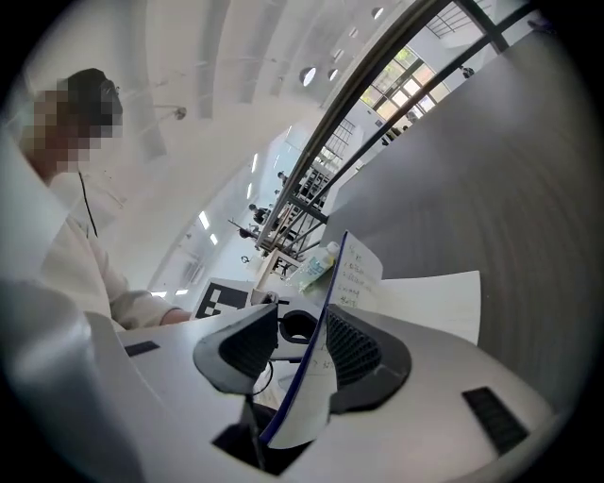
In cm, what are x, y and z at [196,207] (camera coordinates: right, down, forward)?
(-186.3, -52.5, 213.0)

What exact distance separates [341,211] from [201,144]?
3519 millimetres

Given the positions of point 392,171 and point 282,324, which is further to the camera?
point 392,171

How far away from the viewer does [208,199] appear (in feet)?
7.419

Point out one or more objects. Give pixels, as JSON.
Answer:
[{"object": "cover", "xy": [357, 274]}]

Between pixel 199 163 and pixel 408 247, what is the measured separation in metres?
3.418

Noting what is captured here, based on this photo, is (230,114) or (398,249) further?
(230,114)

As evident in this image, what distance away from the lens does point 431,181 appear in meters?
0.205

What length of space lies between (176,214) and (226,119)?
2.730 m

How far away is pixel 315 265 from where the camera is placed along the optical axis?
372 mm

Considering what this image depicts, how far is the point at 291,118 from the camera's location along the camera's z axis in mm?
3772

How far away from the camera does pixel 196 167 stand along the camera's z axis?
7.413ft

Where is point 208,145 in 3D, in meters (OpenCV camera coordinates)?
(-2.065, -1.985, 2.440)

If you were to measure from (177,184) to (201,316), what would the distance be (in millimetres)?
3076

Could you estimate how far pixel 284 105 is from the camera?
375.7 cm

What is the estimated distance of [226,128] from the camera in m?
2.696

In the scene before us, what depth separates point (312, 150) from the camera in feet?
2.163
